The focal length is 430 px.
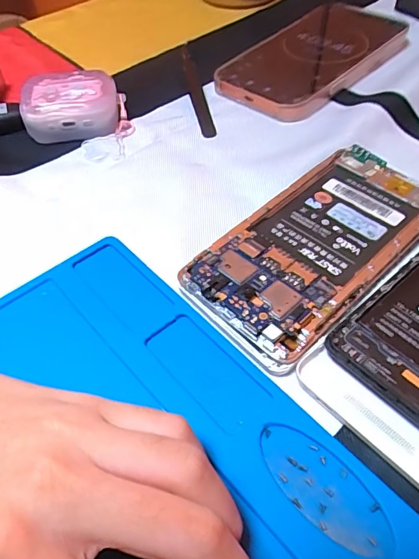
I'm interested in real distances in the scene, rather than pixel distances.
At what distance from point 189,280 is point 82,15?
0.40m

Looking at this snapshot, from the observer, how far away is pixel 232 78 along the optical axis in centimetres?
33.6

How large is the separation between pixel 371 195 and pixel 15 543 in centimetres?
22.8

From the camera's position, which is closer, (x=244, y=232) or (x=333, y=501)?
(x=333, y=501)

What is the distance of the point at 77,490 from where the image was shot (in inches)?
4.43

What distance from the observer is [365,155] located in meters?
0.26

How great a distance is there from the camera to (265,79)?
1.064ft

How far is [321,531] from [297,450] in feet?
0.09

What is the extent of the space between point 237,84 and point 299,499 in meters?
0.29

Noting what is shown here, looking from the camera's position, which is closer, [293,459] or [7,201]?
[293,459]

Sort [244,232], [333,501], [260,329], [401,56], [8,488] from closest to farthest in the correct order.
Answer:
[8,488], [333,501], [260,329], [244,232], [401,56]

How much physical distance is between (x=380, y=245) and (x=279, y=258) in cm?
5.3

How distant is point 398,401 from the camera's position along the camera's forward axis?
0.17m

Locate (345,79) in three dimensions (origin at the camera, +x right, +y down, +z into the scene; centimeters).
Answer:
(10.0, -14.7, 33.6)

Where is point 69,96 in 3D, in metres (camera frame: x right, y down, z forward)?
(-0.095, -0.123, 0.297)

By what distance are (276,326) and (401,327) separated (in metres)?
0.06

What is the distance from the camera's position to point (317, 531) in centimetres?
14.8

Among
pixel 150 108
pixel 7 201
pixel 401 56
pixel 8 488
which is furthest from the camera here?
pixel 401 56

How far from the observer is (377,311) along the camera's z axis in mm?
197

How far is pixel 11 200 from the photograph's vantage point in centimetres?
27.2

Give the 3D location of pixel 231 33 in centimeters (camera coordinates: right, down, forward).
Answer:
(2.0, -23.6, 43.8)

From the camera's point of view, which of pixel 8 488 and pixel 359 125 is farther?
pixel 359 125

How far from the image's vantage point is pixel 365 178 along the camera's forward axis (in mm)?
256
